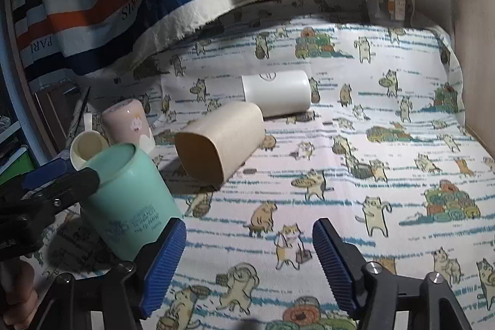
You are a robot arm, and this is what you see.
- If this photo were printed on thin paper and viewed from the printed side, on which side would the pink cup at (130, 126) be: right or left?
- Left
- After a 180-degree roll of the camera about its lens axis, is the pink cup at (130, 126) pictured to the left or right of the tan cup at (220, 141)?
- Right
